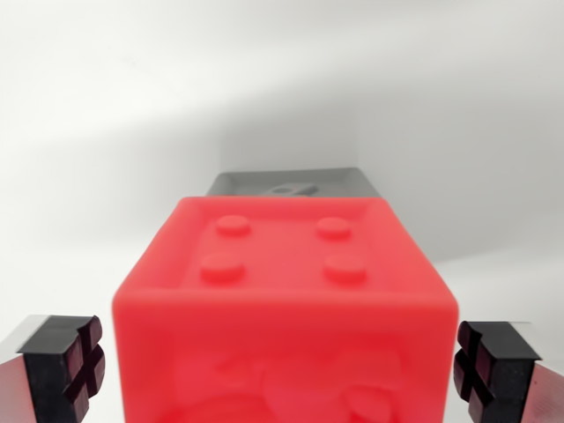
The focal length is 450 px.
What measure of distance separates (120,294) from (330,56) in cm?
11.8

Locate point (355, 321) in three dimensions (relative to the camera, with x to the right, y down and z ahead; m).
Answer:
(0.011, 0.017, 0.071)

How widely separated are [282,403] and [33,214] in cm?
14.5

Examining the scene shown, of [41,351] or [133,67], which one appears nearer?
[41,351]

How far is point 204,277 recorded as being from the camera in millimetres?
78

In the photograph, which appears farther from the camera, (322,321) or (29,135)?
(29,135)

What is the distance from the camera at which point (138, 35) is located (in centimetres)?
15.6

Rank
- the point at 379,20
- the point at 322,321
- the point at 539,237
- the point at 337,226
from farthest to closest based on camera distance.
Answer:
1. the point at 539,237
2. the point at 379,20
3. the point at 337,226
4. the point at 322,321

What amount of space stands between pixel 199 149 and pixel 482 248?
117 millimetres

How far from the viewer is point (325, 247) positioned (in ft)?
0.301

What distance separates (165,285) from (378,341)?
0.036 meters

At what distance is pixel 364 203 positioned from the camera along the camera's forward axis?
0.372 ft

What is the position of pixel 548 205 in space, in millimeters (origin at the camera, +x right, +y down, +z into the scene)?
(100, -3, 173)

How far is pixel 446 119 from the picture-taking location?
0.536 feet

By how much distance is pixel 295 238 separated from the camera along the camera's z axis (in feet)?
0.315

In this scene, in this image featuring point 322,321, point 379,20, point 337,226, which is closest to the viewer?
point 322,321

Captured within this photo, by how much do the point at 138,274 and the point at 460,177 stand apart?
0.433 ft

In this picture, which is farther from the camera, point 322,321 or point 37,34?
point 37,34

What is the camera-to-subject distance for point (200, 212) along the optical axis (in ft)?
0.352

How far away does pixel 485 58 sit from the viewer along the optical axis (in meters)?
0.157

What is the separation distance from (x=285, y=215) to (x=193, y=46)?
0.275 ft

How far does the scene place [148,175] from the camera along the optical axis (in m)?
0.171

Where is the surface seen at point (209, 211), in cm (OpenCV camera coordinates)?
(-1.9, 0.0, 10.8)
